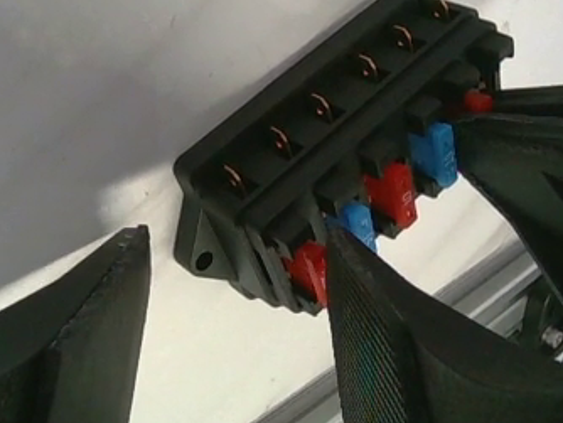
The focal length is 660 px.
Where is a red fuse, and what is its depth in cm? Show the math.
Location: (391, 194)
Edge pixels: (372, 203), (416, 190)
Apparent size = √((416 - 372)² + (203 - 190)²) = 46 px
True size ≈ 1.2 cm
Depth = focal length · true size / apparent size = 660 · 1.2 / 46 = 17.2 cm
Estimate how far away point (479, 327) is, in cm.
8.8
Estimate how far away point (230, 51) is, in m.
0.160
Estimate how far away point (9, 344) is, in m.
0.081
